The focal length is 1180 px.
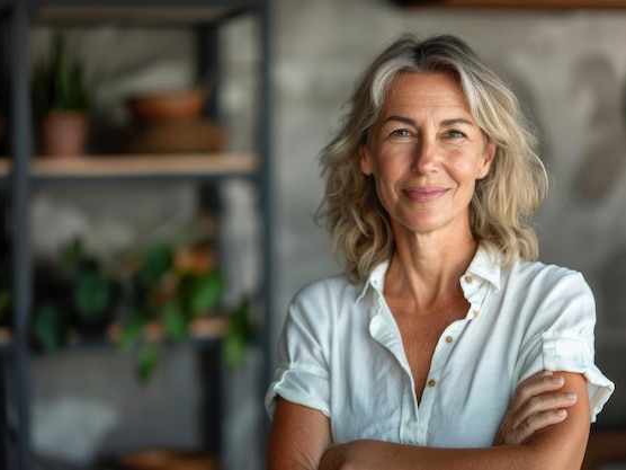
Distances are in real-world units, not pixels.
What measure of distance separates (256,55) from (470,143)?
2506 mm

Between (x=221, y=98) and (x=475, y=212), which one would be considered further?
(x=221, y=98)

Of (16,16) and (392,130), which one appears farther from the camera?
(16,16)

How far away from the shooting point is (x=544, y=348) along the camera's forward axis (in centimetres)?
182

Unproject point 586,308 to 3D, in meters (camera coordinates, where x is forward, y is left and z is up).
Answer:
(1.87, -0.43, -0.12)

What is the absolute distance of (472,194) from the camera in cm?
198

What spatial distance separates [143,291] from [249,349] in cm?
59

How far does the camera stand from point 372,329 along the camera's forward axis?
1965mm

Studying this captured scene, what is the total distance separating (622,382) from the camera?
4.65m

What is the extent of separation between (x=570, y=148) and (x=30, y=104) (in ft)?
6.64

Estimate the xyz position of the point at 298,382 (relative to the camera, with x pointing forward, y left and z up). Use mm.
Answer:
(1969, 23, -245)

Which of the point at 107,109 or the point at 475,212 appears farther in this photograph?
the point at 107,109

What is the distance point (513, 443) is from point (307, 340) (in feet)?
1.31

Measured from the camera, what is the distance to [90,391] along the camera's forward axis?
432 centimetres

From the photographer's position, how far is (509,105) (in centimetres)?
193

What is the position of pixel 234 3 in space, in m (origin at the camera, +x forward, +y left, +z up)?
(3.80, 0.25, 0.74)

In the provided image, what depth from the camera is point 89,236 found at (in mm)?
4296

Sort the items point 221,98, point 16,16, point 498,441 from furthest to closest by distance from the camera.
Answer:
point 221,98
point 16,16
point 498,441

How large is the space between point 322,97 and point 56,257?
1.13 meters

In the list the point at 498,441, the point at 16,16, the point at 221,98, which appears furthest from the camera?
the point at 221,98

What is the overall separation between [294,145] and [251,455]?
117 centimetres

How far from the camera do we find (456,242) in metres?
1.99

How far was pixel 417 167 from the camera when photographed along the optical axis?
1912 mm
